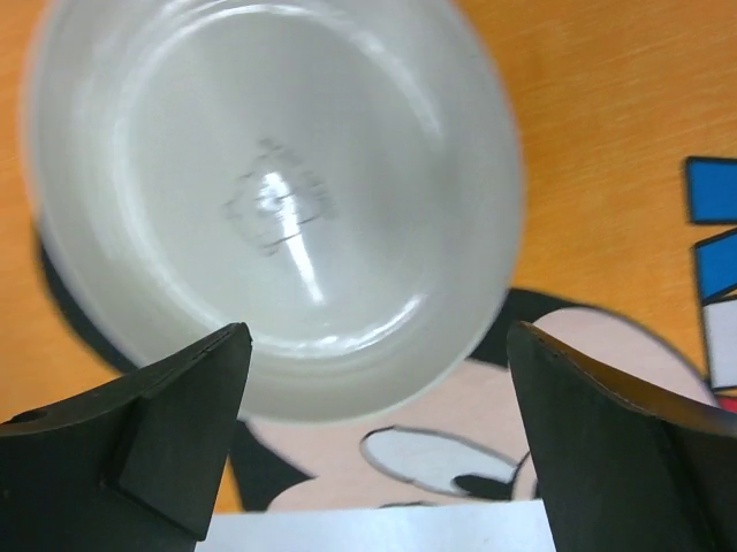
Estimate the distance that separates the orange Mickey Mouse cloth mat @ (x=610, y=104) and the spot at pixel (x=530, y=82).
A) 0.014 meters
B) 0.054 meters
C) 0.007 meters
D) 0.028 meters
D)
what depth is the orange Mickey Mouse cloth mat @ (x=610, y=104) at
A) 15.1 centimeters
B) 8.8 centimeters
A)
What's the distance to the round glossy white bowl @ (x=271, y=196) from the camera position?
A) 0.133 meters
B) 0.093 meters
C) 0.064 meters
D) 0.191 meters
D)
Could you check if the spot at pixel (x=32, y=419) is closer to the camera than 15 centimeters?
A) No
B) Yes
B)
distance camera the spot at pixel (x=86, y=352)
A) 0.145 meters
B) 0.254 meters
B)
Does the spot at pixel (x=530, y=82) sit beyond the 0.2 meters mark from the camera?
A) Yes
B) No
B)
